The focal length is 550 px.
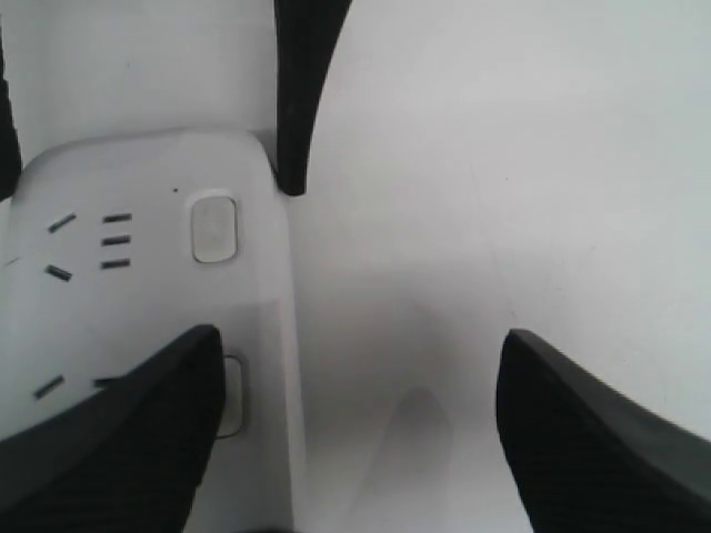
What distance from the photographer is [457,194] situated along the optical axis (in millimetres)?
160

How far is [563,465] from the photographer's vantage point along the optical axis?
0.08 m

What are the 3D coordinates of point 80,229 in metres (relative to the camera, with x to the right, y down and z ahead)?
(-0.065, -0.003, 0.132)

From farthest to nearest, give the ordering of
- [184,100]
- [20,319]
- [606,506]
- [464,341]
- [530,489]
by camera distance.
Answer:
[184,100] > [464,341] > [20,319] > [530,489] > [606,506]

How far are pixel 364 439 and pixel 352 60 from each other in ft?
0.37

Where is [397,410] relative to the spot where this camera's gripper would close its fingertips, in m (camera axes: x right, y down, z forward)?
(0.010, 0.010, 0.023)

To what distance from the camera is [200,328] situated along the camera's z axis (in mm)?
111

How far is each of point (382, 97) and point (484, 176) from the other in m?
0.04

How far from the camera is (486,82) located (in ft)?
0.56

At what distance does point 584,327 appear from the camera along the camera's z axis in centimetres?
14.8

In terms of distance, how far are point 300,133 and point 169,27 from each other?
7.8cm

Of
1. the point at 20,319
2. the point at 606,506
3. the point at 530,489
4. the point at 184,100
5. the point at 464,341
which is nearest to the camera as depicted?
the point at 606,506

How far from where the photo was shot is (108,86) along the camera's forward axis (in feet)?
0.58

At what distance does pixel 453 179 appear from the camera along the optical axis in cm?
16.2

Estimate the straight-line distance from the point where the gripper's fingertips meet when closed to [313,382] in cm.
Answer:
2.9

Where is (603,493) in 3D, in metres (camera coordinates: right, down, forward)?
(0.030, 0.031, 0.067)

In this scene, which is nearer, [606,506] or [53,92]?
[606,506]

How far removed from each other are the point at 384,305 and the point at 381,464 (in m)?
0.04

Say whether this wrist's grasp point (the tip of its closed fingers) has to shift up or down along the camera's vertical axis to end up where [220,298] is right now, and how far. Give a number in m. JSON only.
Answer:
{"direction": "up", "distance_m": 0.021}

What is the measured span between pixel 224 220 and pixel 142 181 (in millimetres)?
23

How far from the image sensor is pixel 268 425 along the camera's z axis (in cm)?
11.7

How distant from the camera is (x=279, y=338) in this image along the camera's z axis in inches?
4.87

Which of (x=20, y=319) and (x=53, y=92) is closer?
(x=20, y=319)

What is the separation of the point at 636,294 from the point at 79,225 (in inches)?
5.68

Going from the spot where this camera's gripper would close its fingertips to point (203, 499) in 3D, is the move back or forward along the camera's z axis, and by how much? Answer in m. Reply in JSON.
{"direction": "back", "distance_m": 0.022}

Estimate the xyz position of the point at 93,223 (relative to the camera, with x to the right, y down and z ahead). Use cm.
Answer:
(-6.2, -0.4, 13.2)

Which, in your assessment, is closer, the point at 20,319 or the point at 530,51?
the point at 20,319
